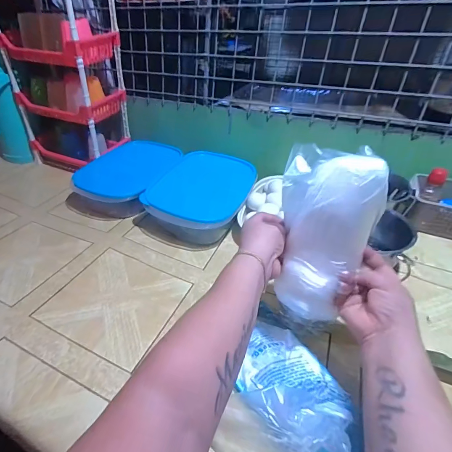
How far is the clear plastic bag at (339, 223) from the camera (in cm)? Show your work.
Endpoints: (336, 150), (323, 323)
Actual size: about 24.7 cm
Size in pixels = sqrt((336 - 323)^2 + (323 - 150)^2) = 173 px
Focal length: about 300 px
Distance = focal length * actual size / size in pixels = 300 * 24.7 / 173 = 42.8 cm
